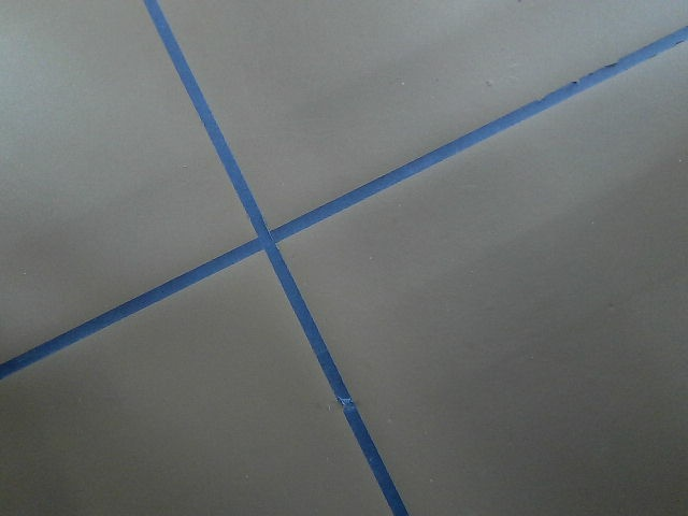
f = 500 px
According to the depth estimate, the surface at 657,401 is three hundred sixty-three millimetres from the camera.
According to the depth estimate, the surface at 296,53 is three hundred eighty-nine millimetres from the camera.
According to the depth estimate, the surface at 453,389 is three hundred sixty-five millimetres from the camera.
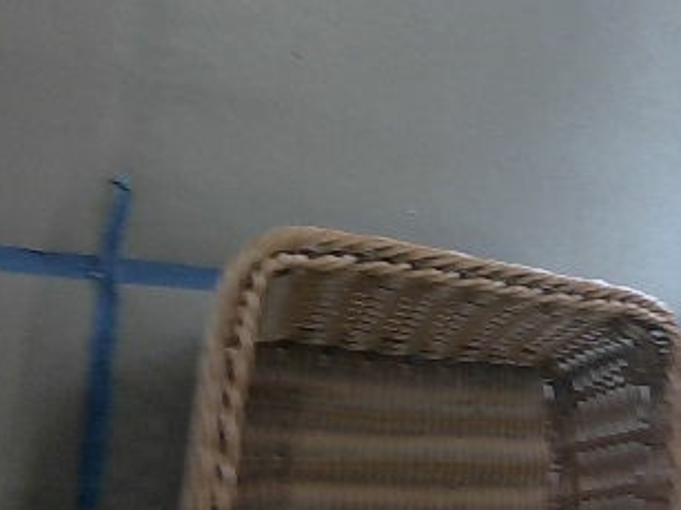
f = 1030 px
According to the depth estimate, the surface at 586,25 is five hundred ninety-three millimetres from the camera.
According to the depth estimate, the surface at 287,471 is four hundred nineteen millimetres from the camera.
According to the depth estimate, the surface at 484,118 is five hundred thirty-three millimetres from the camera.
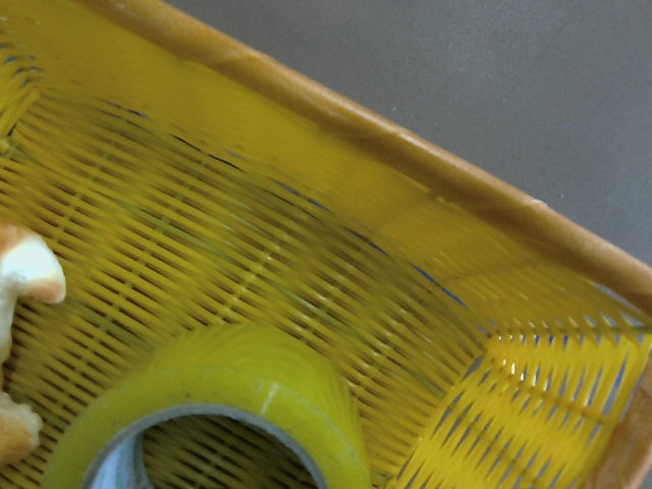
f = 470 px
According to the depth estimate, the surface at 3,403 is one hundred seventy-seven millimetres from the camera.
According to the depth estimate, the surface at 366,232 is one hundred eighty-eight millimetres from the camera.
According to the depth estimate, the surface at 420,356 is one hundred ninety-three millimetres from the camera.
